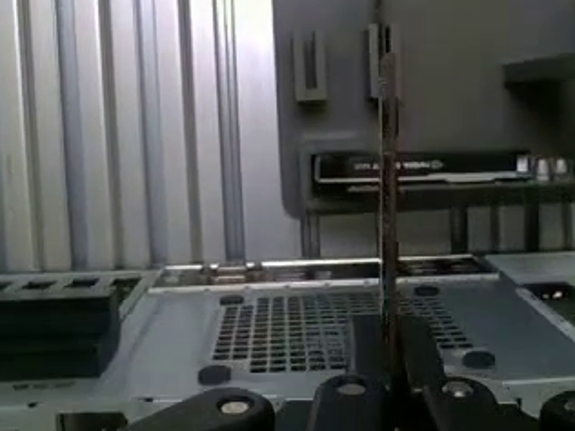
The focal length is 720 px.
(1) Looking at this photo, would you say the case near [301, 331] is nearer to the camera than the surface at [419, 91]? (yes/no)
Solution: yes
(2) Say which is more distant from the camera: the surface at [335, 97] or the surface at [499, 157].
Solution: The surface at [335, 97], by depth.
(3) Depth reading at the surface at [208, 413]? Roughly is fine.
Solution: Depth: 0.12 m.
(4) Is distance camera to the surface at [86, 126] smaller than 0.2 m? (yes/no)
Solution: no
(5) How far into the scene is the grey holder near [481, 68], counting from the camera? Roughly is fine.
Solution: I'd estimate 0.35 m.
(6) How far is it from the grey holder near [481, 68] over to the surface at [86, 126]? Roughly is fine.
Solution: Straight line: 0.20 m.
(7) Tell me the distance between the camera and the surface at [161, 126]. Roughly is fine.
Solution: I'd say 0.37 m.
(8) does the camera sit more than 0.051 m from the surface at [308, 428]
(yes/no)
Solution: yes
